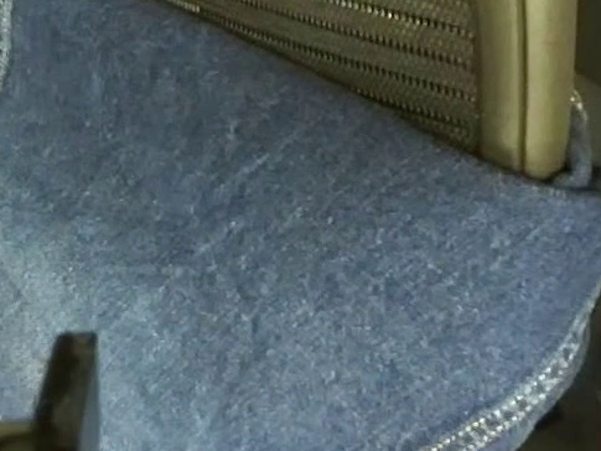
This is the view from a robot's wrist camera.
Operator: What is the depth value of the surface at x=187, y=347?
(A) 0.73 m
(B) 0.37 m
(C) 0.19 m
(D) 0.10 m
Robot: B
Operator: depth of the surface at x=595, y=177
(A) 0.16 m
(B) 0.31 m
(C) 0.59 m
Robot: B
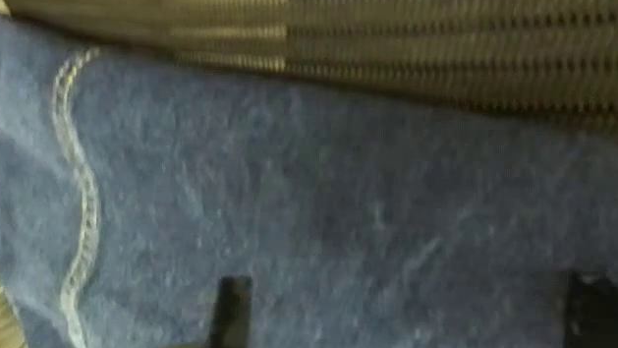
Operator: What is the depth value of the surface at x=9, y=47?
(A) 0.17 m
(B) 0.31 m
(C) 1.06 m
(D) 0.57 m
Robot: B
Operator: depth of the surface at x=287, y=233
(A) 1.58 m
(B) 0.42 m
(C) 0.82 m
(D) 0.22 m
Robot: D
